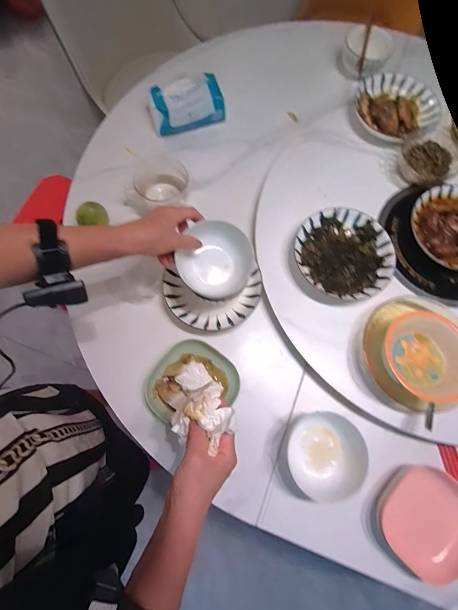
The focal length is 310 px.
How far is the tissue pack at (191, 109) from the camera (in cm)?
69.8
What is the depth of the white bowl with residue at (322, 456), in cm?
51.2
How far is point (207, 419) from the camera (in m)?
0.376
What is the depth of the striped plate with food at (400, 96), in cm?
68.2
